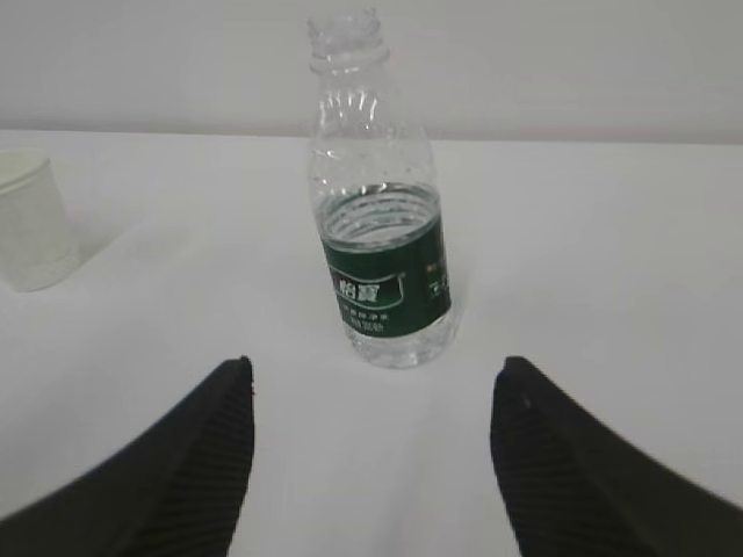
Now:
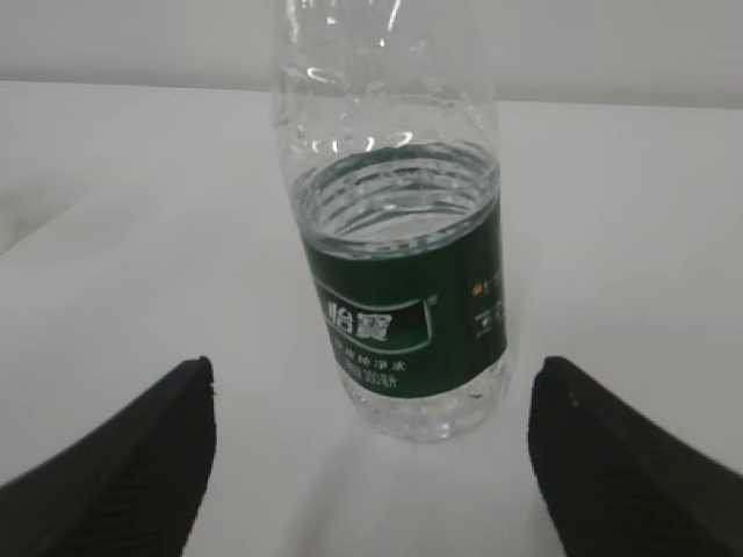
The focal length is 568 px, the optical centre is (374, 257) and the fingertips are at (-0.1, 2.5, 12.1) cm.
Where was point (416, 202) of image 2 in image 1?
[391, 219]
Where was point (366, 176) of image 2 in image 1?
[359, 204]
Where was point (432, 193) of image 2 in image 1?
[401, 213]
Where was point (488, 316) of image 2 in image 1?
[437, 285]
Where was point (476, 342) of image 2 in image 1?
[431, 301]
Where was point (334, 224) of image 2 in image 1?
[342, 233]
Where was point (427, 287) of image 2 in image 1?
[399, 267]
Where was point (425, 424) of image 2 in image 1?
[401, 355]
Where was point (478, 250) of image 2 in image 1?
[429, 244]
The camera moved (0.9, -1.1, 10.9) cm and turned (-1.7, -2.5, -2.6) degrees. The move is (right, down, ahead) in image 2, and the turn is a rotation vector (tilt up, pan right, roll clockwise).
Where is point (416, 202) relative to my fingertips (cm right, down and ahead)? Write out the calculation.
In image 1: (391, 219)
Lens distortion: small
Without the rotation = (391, 219) rotated by (1.7, 2.5, 2.6) degrees = (418, 203)
Disparity in x = 418 − 416 = 2 px, too small to triangulate
Depth ≈ 15.0 cm
Right of the camera = (x − centre x) × depth ÷ focal length = (416 − 374) × 15.0 ÷ 568 = 1.1 cm
Down from the camera = (y − centre y) × depth ÷ focal length = (202 − 257) × 15.0 ÷ 568 = -1.5 cm
Offset = (right, down, depth) − fingertips = (1.1, -1.5, 15.0) − (-0.1, 2.5, 12.1) = (1.2, -4.0, 2.9) cm
Is that point where the fingertips would close? no
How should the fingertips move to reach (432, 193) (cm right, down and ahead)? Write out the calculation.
In image 1: (401, 213)
Lens distortion: small
Without the rotation = (401, 213) rotated by (1.7, 2.5, 2.6) degrees = (428, 198)
Disparity in y = 198 − 193 = 5 px, too small to triangulate
Depth ≈ 15.1 cm
Right of the camera = (x − centre x) × depth ÷ focal length = (432 − 374) × 15.1 ÷ 568 = 1.5 cm
Down from the camera = (y − centre y) × depth ÷ focal length = (193 − 257) × 15.1 ÷ 568 = -1.7 cm
Offset = (right, down, depth) − fingertips = (1.5, -1.7, 15.1) − (-0.1, 2.5, 12.1) = (1.6, -4.2, 3.0) cm
Is that point where the fingertips would close? no
